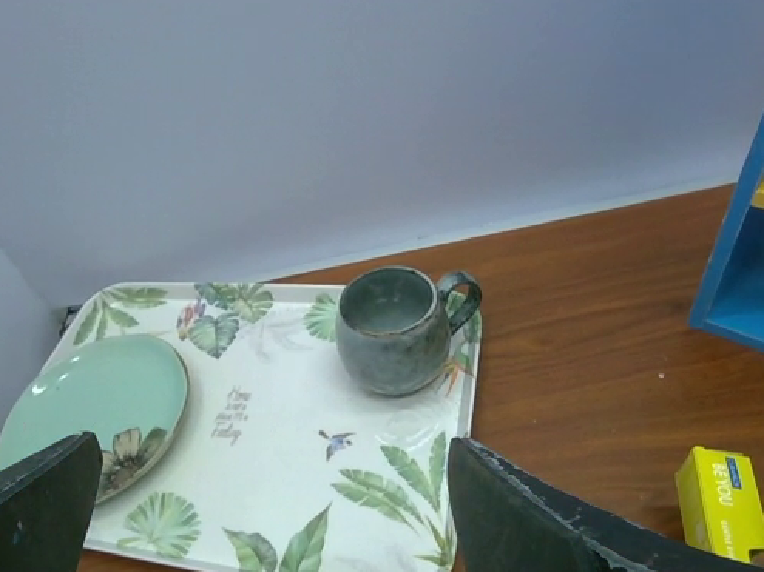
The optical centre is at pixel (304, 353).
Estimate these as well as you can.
Please report the offset of the grey mug from the fingertips as a signed x, y, z triple in centimetres along the camera axes x right, y down, z forward.
(6.9, -2.5, 32.6)

